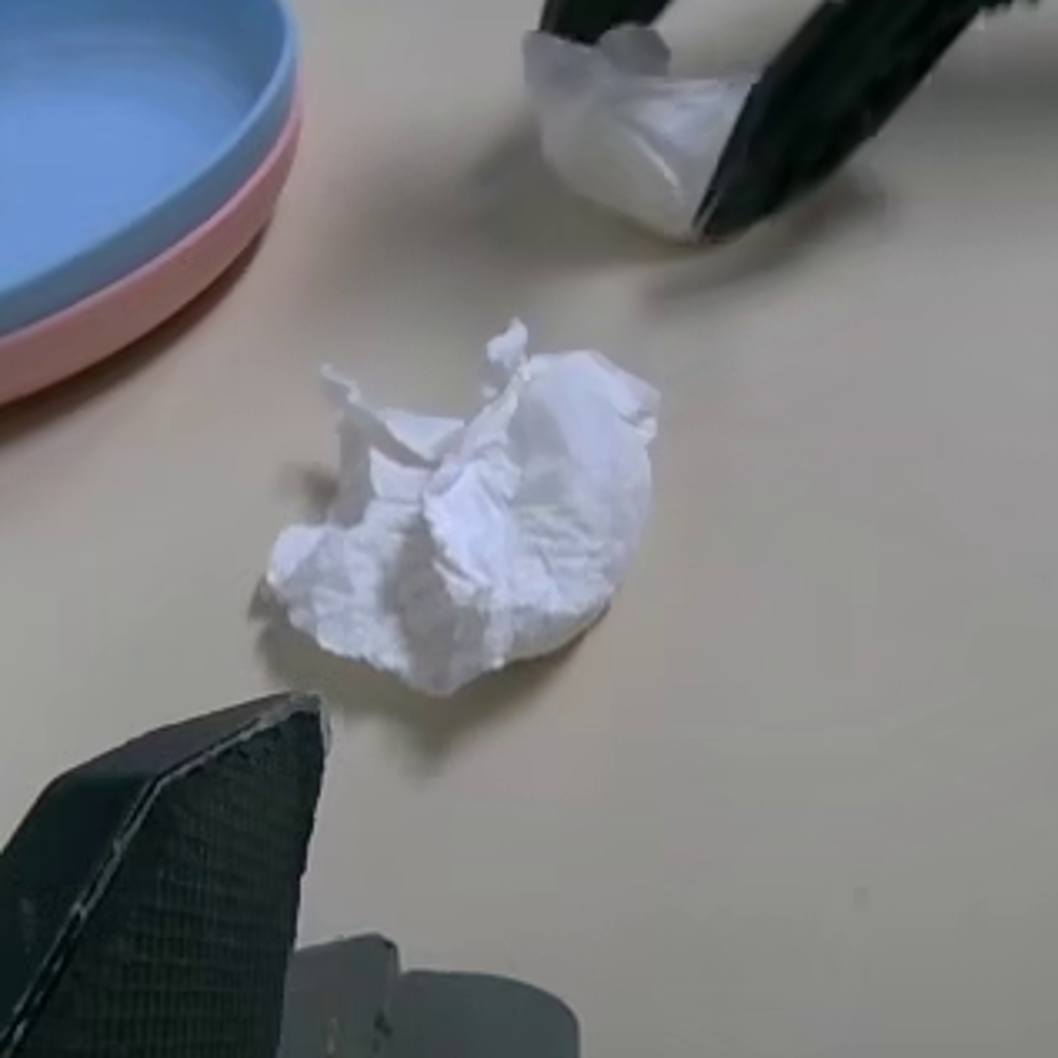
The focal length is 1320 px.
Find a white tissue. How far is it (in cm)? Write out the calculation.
Pixel: (475, 542)
Opposite edges: (414, 684), (520, 326)
Apparent span = √((520 - 414)² + (684 - 326)²) = 373 px
Physical span ≈ 6.2 cm
Distance = focal length · physical span / apparent span = 1320 · 6.2 / 373 = 21.9 cm
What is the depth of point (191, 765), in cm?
7.8
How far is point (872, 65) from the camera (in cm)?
26.2
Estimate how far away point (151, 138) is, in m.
0.35
